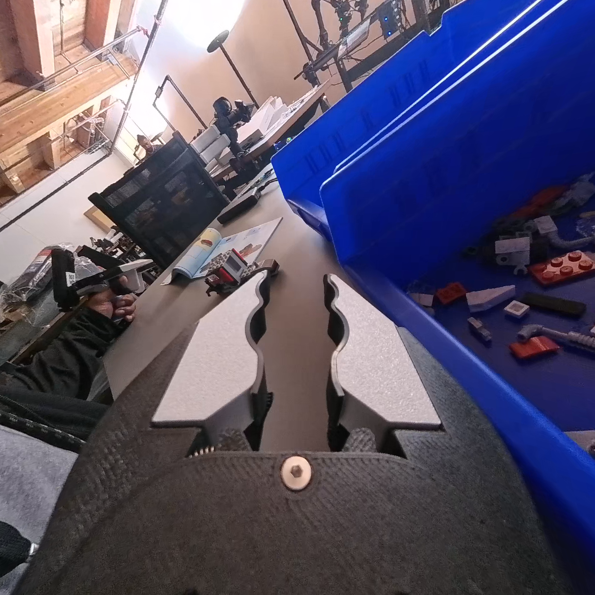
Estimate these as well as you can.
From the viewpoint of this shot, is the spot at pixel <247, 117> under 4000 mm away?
yes
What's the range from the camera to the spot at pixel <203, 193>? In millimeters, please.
1178 mm
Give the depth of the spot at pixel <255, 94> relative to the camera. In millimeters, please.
4221 mm
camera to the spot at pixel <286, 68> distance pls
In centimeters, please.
371.9 cm
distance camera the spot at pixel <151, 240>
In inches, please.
42.9 in
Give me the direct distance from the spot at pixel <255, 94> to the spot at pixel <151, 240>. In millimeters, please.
4419 mm
